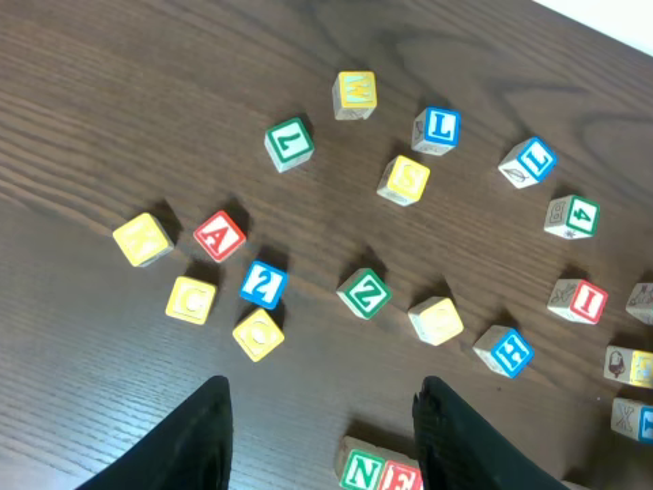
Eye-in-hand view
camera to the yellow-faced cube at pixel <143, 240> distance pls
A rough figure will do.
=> Looks like 33 centimetres.
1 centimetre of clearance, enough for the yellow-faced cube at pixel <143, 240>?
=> no
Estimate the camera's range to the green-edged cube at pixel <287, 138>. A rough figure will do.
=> Maybe 35 centimetres.
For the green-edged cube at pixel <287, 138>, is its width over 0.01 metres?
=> yes
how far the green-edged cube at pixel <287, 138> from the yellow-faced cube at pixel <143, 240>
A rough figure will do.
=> ~13 centimetres
